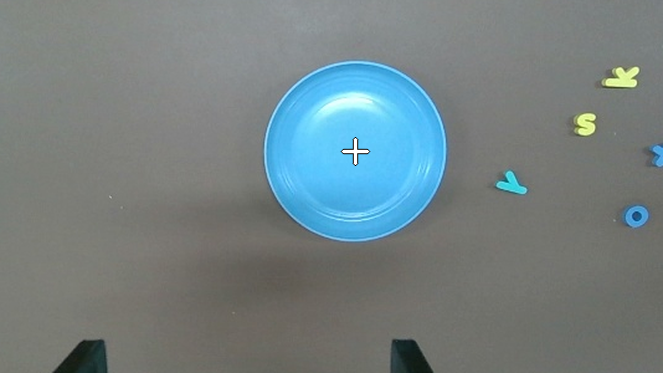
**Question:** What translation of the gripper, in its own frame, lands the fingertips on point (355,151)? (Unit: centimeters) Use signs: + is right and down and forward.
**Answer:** 9.4, -4.8, 38.3

